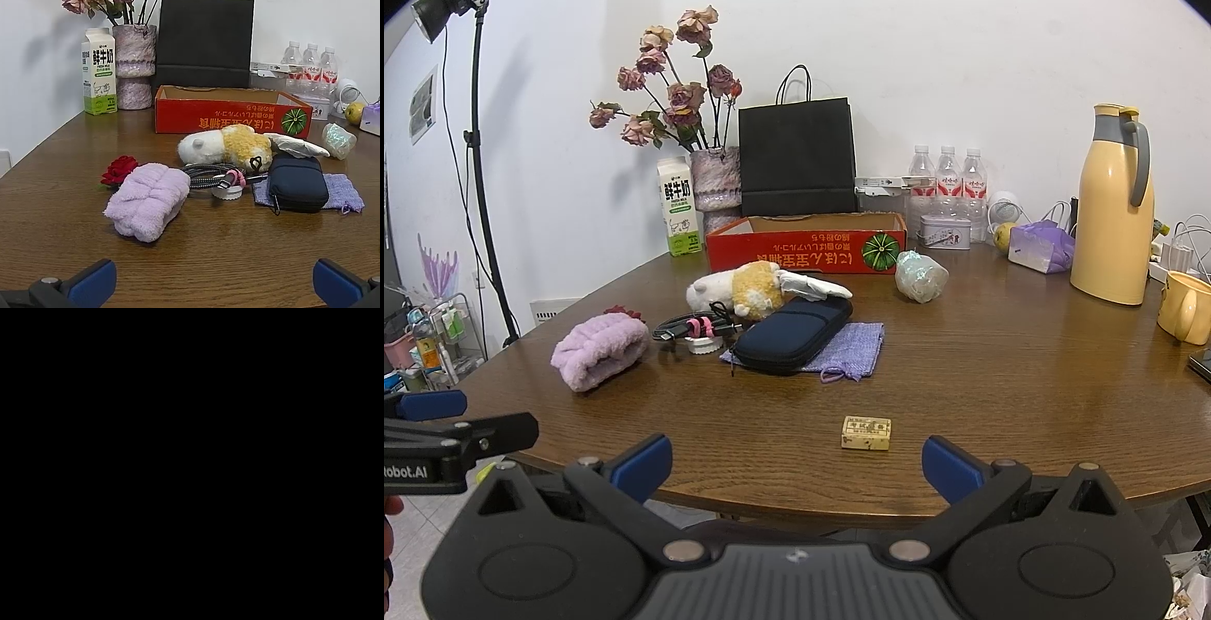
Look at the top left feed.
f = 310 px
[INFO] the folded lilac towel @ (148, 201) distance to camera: 26.9 cm
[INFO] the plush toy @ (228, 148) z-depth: 42.8 cm
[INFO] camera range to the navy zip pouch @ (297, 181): 34.7 cm
